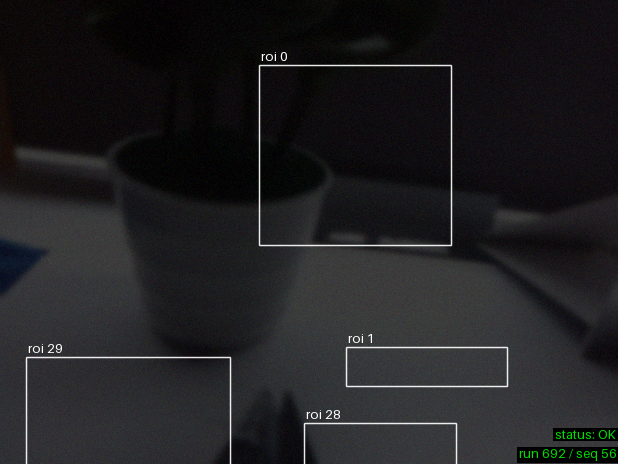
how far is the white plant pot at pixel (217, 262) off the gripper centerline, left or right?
Roughly 58 millimeters to the left.
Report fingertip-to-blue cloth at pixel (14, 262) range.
I estimate 407 millimeters.
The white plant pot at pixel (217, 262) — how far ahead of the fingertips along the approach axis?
Approximately 178 millimeters.
